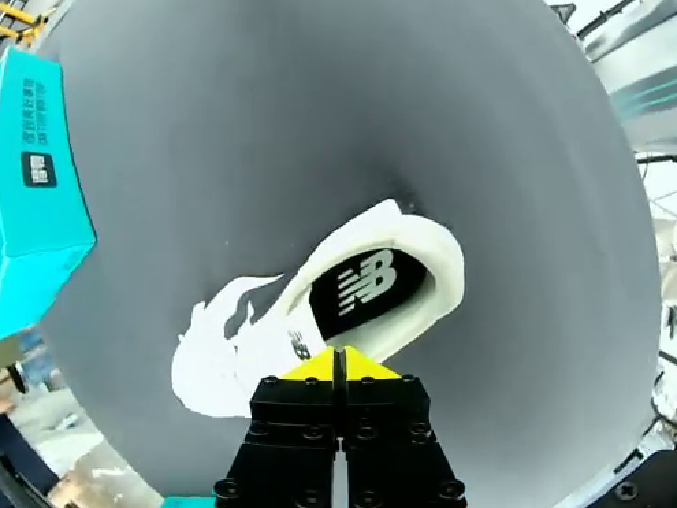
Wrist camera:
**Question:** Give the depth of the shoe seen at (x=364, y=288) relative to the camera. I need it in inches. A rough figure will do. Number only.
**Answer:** 9

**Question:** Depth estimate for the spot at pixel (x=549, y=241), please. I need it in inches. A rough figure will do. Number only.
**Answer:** 10

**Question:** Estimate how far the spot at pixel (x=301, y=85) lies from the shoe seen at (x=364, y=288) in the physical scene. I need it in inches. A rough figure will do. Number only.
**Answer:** 7

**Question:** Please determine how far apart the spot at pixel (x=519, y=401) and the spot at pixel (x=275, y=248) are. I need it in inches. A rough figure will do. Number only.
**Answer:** 13

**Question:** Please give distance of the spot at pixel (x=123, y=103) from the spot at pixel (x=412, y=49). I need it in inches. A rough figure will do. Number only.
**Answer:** 13

